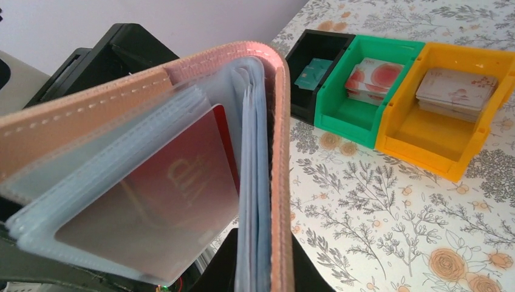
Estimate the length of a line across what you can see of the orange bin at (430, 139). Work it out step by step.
Physical size ≈ 18.5 cm
Edge pixels: (413, 164), (477, 48)
Size in pixels = √((477 - 413)² + (164 - 48)²) = 132 px
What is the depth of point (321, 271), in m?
0.407
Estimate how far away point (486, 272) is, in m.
0.318
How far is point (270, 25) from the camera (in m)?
0.750
